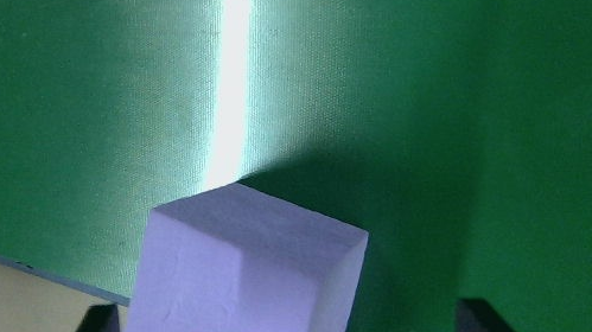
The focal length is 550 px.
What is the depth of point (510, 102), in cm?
17.4
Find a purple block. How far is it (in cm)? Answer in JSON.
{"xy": [242, 299], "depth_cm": 15.6}
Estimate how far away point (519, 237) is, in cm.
17.7
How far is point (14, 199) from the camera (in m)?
0.284
